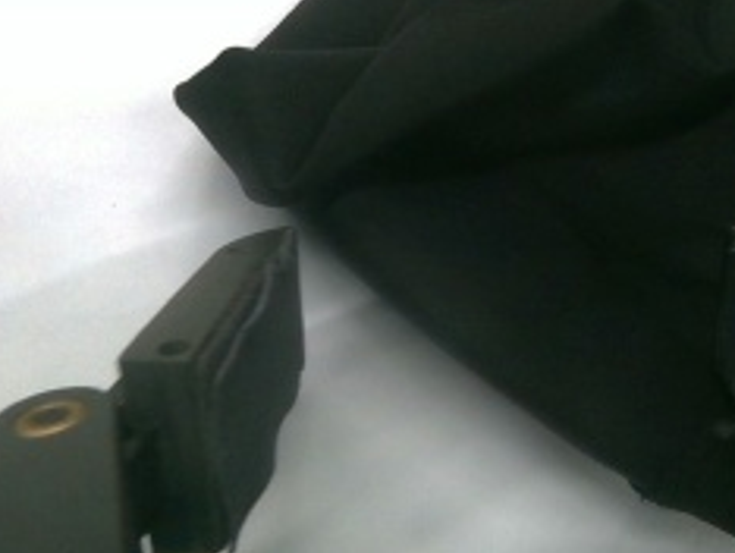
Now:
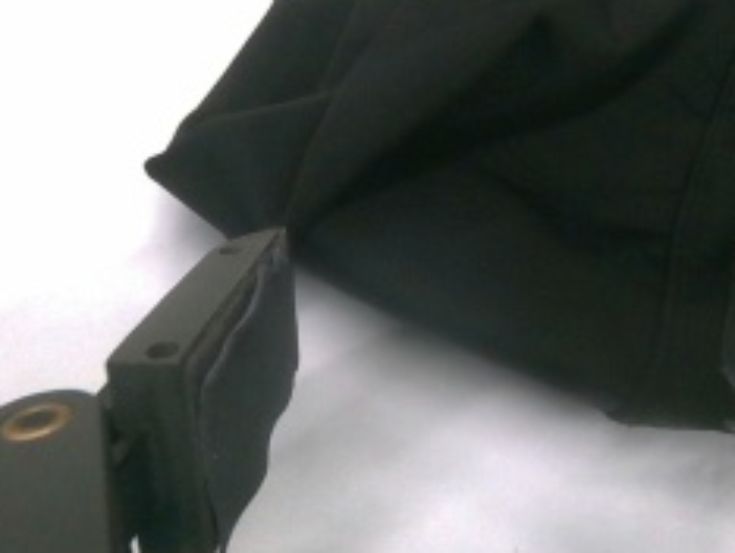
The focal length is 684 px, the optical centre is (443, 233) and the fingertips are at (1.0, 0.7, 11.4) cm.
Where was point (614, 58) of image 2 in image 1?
[704, 73]
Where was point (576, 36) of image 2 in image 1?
[663, 42]
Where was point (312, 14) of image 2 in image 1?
out of view
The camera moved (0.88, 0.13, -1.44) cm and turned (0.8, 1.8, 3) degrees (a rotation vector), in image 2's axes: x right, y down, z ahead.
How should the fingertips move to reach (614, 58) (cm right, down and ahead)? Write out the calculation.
Match in image 1: (704, 73)
Lens distortion: small
Corrected for the turn = (704, 73) rotated by (-0.8, -1.8, -3) degrees = (671, 72)
Parallax in x = 671 - 614 = 57 px
Pixels from centre = 671 - 443 = 228 px
Depth = (focal length * move right - pixels from centre * move ahead) / parallax = (684 * 0.88 - 228 * (-1.44)) / 57 = (601.92 - (-328.32)) / 57 = 930.24 / 57 = 16.3 cm
Right of the camera = (x - centre x) * depth / focal length = (614 - 443) * 16.3 / 684 = 4.1 cm
Down from the camera = (y - centre y) * depth / focal length = (58 - 233) * 16.3 / 684 = -4.2 cm
Offset = (right, down, depth) - fingertips = (4.1, -4.2, 16.3) - (1.0, 0.7, 11.4) = (3.1, -4.9, 4.9) cm
Is that point where the fingertips would close? no
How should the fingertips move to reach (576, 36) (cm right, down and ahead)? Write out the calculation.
Match in image 1: (663, 42)
Lens distortion: small
Corrected for the turn = (663, 42) rotated by (-0.8, -1.8, -3) degrees = (629, 43)
Parallax in x = 629 - 576 = 53 px
Pixels from centre = 629 - 443 = 186 px
Depth = (focal length * move right - pixels from centre * move ahead) / parallax = (684 * 0.88 - 186 * (-1.44)) / 53 = (601.92 - (-267.84)) / 53 = 869.76 / 53 = 16.4 cm
Right of the camera = (x - centre x) * depth / focal length = (576 - 443) * 16.4 / 684 = 3.2 cm
Down from the camera = (y - centre y) * depth / focal length = (36 - 233) * 16.4 / 684 = -4.7 cm
Offset = (right, down, depth) - fingertips = (3.2, -4.7, 16.4) - (1.0, 0.7, 11.4) = (2.2, -5.4, 5.0) cm
Is that point where the fingertips would close? no
